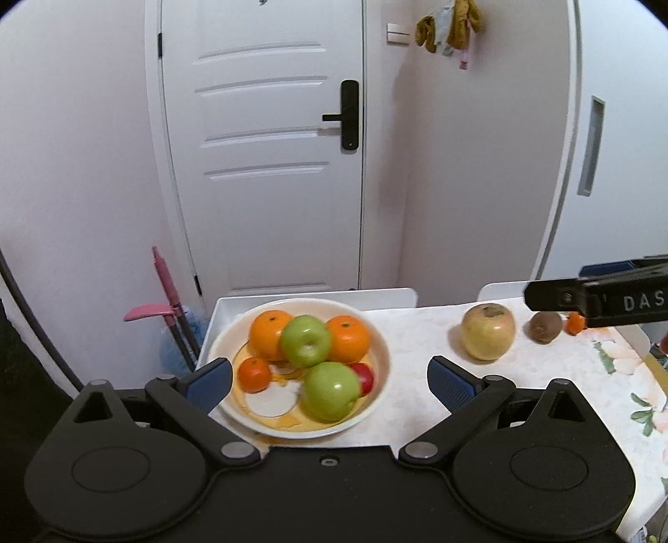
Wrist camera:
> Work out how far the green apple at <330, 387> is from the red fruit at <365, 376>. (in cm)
I get 5.3 cm.
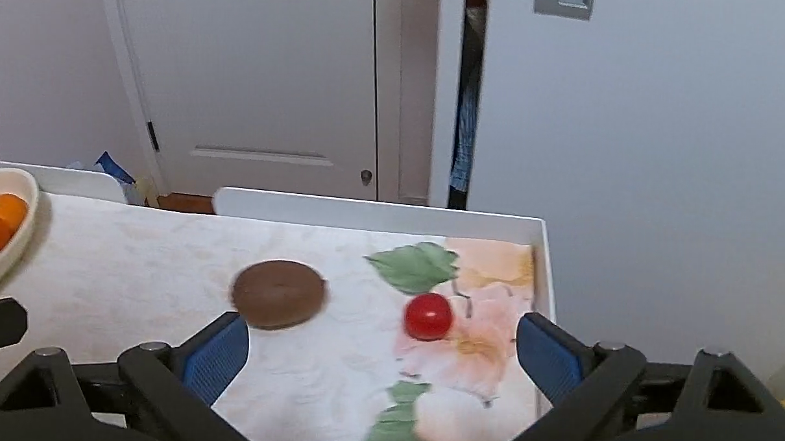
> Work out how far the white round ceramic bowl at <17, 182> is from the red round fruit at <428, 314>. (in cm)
I get 45.9 cm.
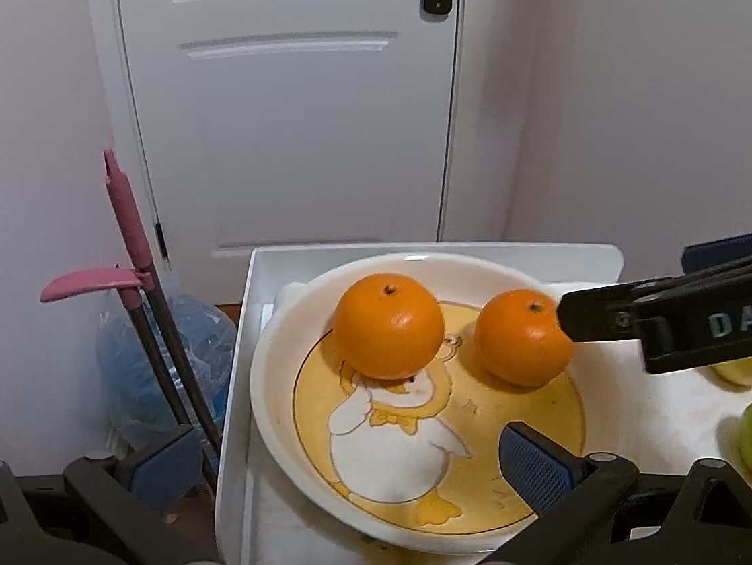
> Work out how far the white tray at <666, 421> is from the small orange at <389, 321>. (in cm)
I get 18.8 cm.
